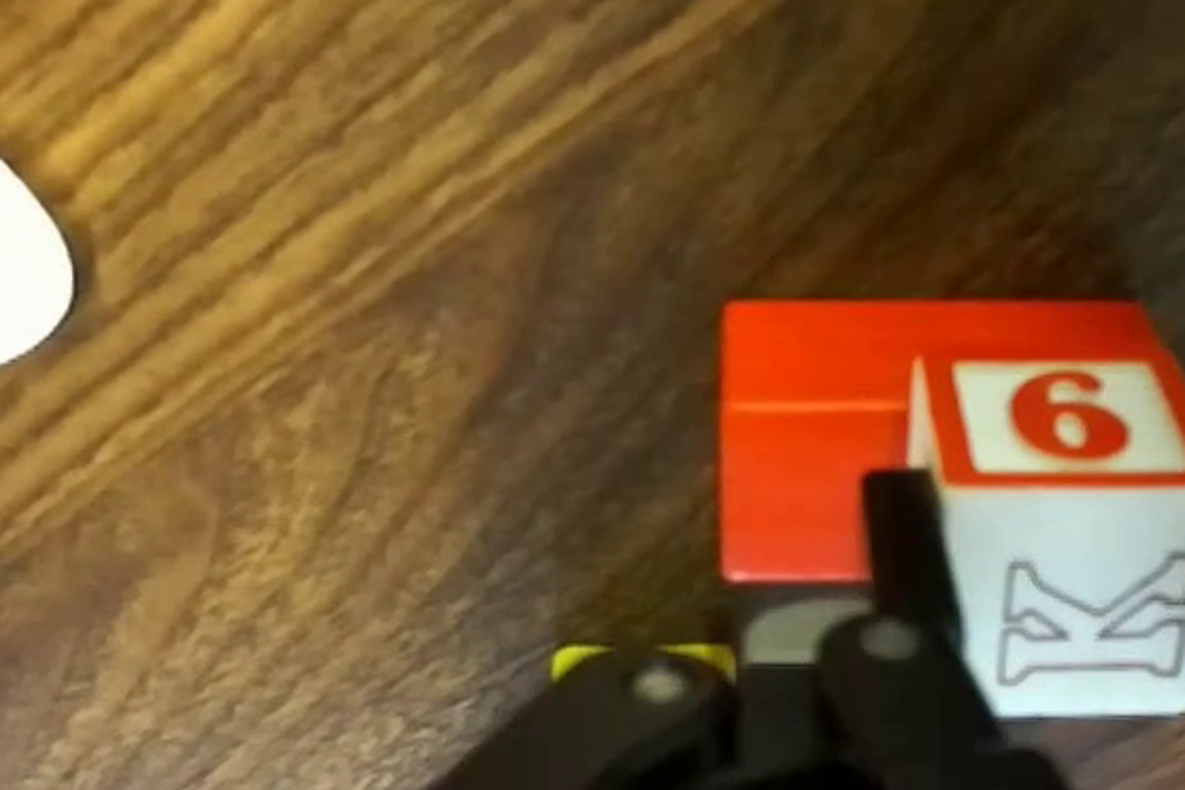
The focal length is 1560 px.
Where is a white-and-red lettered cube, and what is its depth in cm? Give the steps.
Position in the image: (1069, 450)
Endpoints: (1066, 359), (1077, 714)
Apparent span = √((1077 - 1066)² + (714 - 359)²) = 355 px
Actual span ≈ 3.9 cm
Distance = focal length · actual span / apparent span = 1560 · 3.9 / 355 = 17.1 cm
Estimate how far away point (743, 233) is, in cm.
21.5
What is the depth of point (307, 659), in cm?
25.5
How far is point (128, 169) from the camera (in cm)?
20.8
